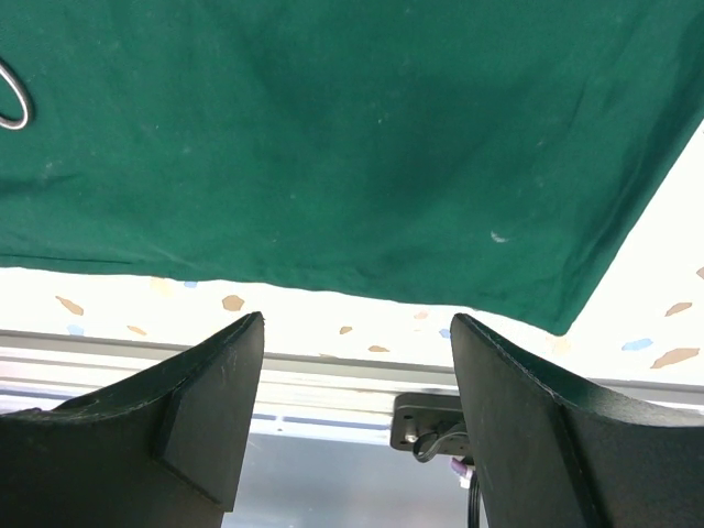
(1) Is the gripper more to the left than the cloth at column 468, row 153 is?
A: Yes
B: No
Solution: A
(2) Can you tell me the distance from the gripper's fingers to the scissors at column 8, row 123?
A: 30.7 centimeters
B: 15.3 centimeters
Solution: B
(3) How far ahead of your fingertips is the cloth at column 468, row 153, counting only the way the gripper faces?
A: 9.9 centimeters
B: 4.9 centimeters
Solution: B
